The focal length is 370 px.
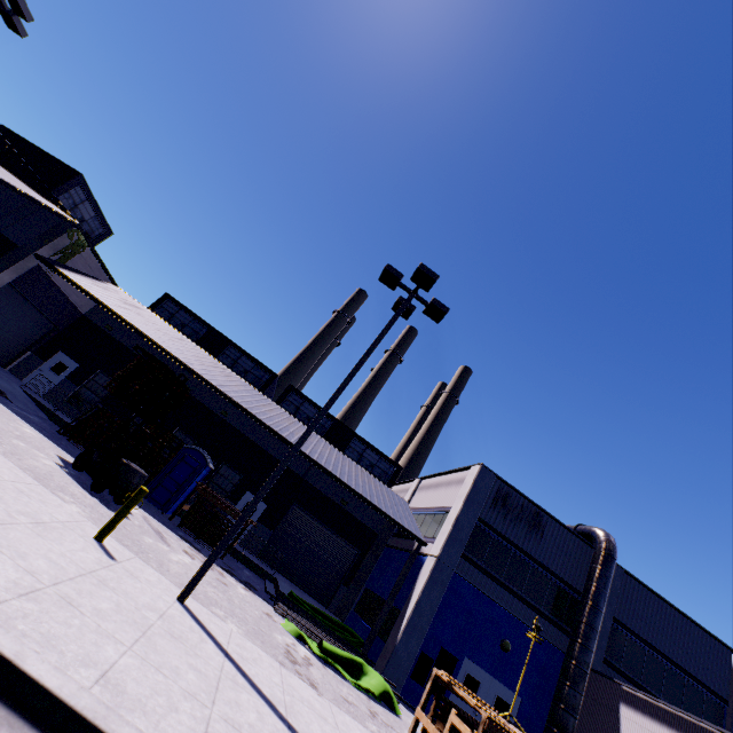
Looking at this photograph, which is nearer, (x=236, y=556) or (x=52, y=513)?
(x=52, y=513)

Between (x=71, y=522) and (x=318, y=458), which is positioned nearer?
(x=71, y=522)

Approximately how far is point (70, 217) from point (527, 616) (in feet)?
98.8

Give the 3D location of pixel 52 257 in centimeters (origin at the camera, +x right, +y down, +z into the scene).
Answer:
(-1645, -572, 1917)

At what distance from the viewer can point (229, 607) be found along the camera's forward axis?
9.93 meters

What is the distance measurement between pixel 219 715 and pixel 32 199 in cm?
2129

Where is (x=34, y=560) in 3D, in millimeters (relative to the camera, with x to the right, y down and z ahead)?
(-4541, 2659, 5020)

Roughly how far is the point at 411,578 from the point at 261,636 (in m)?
10.0

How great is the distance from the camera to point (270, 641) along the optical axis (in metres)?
9.63

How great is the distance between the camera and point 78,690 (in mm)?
3418

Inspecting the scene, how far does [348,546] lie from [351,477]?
19.7ft

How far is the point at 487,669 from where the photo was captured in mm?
15492

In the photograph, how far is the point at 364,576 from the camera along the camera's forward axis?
22.0m

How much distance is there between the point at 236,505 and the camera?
71.7 ft

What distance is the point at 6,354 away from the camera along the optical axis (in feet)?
68.0

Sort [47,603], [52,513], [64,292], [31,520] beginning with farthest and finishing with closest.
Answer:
1. [64,292]
2. [52,513]
3. [31,520]
4. [47,603]

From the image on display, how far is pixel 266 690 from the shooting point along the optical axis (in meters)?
6.29

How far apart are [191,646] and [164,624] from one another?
565 millimetres

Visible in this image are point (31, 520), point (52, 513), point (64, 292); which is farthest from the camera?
point (64, 292)

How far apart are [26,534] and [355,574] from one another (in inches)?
781

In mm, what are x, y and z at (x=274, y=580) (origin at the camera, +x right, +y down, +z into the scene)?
(-4619, 10700, 18359)

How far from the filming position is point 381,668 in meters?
14.5

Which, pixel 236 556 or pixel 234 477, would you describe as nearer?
pixel 236 556
